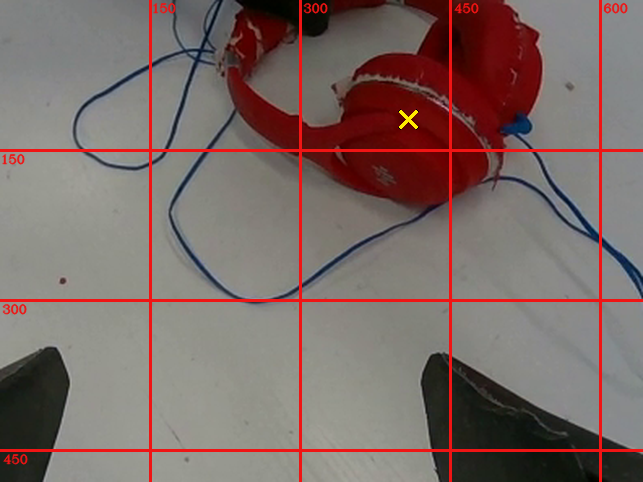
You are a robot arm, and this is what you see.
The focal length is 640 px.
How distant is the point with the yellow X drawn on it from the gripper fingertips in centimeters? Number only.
21.1
